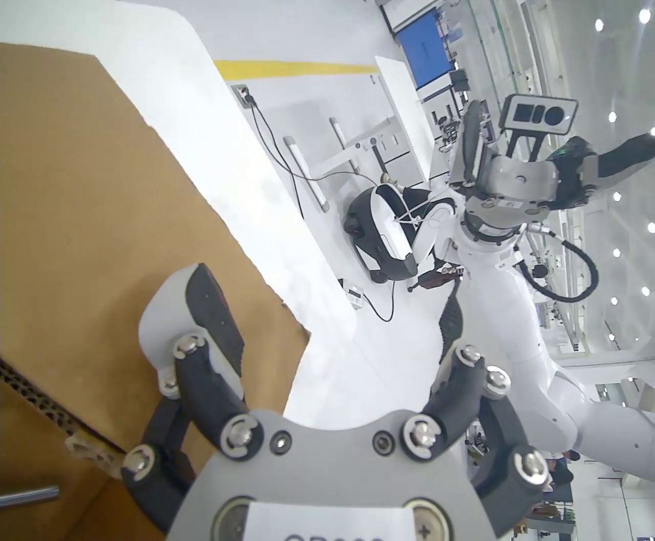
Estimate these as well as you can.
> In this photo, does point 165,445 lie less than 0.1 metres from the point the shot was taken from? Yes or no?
Yes.
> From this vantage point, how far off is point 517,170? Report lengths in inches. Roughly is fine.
8 inches.
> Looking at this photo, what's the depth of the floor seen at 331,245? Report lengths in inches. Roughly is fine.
63 inches.
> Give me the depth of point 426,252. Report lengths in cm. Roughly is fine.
182 centimetres.
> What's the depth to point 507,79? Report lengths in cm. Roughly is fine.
446 centimetres.
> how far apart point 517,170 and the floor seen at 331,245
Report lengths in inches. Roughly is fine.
55 inches.
